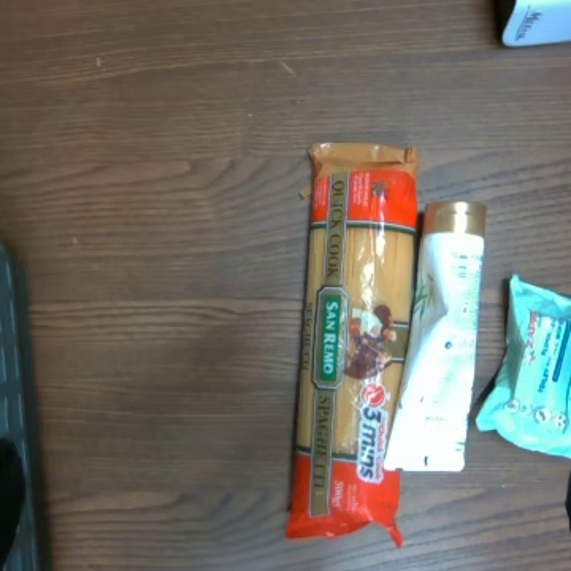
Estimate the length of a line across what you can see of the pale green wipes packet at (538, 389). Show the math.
Real size ≈ 12.4 cm
Edges: (524, 448), (562, 297)
Size in pixels = sqrt((562 - 524)^2 + (448 - 297)^2) = 156 px
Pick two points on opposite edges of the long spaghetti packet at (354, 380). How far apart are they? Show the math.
Real size ≈ 30.9 cm
Edges: (344, 533), (370, 145)
Size in pixels = sqrt((370 - 344)^2 + (533 - 145)^2) = 389 px
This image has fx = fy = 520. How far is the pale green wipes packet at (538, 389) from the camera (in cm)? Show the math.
Distance from the camera = focal length * real size / size in pixels = 520 * 12.4 / 156 = 41.3 cm
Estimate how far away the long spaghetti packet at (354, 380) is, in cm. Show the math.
Distance from the camera = focal length * real size / size in pixels = 520 * 30.9 / 389 = 41.3 cm
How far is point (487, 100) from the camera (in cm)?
44.7
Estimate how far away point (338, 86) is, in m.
0.455
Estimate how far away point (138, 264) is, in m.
0.452
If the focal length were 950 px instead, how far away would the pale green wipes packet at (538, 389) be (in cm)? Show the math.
Distance from the camera = focal length * real size / size in pixels = 950 * 12.4 / 156 = 75.5 cm
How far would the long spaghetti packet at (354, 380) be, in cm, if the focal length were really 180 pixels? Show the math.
Distance from the camera = focal length * real size / size in pixels = 180 * 30.9 / 389 = 14.3 cm
